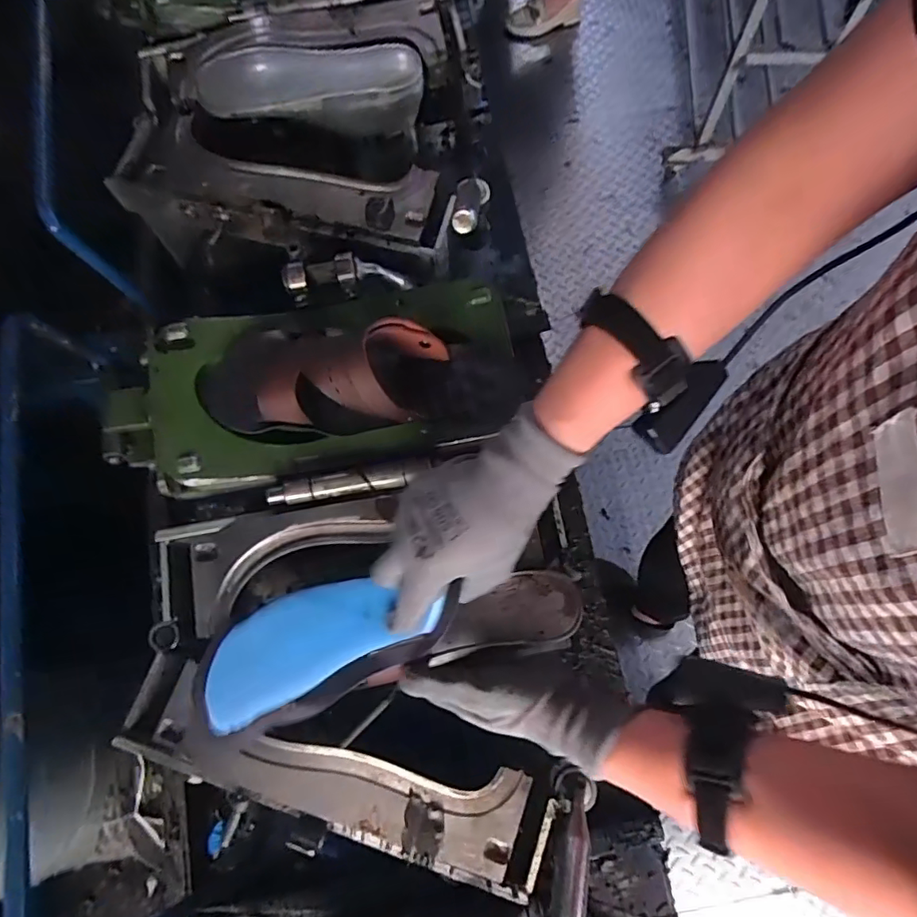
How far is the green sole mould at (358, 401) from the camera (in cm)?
49.9
